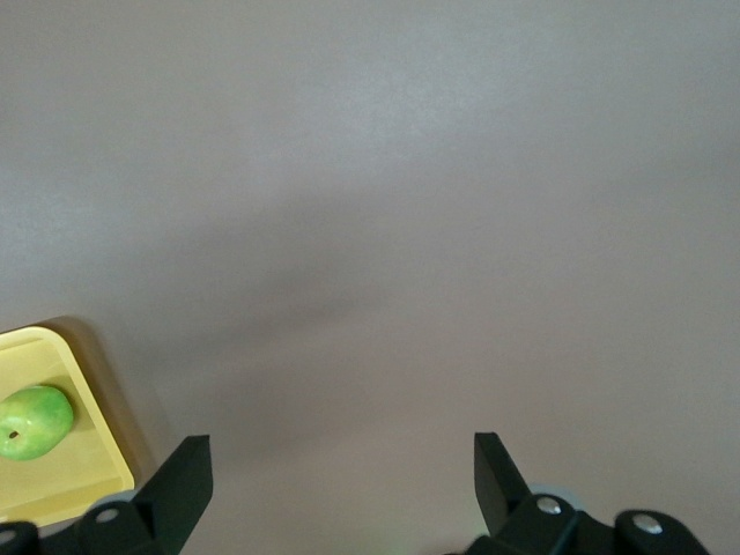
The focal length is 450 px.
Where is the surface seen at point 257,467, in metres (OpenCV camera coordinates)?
(-0.162, 0.264, 0.624)

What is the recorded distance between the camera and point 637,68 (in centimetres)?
51.4

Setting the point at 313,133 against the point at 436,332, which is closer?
the point at 313,133

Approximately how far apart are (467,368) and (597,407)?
20.4cm

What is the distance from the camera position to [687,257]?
1.904ft

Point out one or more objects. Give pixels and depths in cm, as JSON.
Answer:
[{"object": "apple", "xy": [32, 421], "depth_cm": 50.9}]

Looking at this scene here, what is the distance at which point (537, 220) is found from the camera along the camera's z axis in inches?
21.85

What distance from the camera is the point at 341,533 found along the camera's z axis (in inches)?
26.12

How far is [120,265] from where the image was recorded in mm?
537

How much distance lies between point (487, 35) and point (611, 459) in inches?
23.94

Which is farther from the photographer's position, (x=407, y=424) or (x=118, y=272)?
(x=407, y=424)

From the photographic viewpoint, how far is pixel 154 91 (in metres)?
0.490

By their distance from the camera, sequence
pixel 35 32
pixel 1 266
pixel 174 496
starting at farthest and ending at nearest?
1. pixel 1 266
2. pixel 35 32
3. pixel 174 496

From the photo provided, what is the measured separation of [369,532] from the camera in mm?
666

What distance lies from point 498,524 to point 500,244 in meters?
0.473

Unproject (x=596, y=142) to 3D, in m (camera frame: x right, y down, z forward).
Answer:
(0.268, -0.164, 0.534)

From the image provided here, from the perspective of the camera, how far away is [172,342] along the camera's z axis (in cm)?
56.7

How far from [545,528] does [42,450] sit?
623 mm
